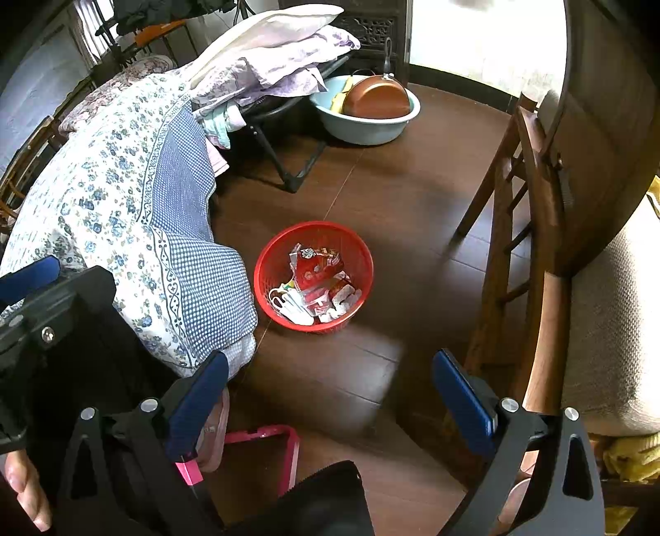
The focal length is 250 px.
- What's the depth to the spot at [284, 94]? Answer in a sentence.
- The range from the camera to the spot at [284, 94] is 19.2 inches.
- Checking: how far is the spot at [349, 410] from my camera right now? Answer in a sentence.
- Measured from the camera, the spot at [349, 410] is 19.5 inches away.
- Which of the spot at [257, 304] or the spot at [136, 283] is the shorter distance from the camera? Answer in a sentence.
- Between the spot at [257, 304] and the spot at [136, 283], the one that comes first in depth is the spot at [136, 283].
- Checking: how far is the spot at [419, 312] from my camera right now? Answer in a sentence.
- From the viewpoint of this photo, the spot at [419, 312] is 22.4 inches away.
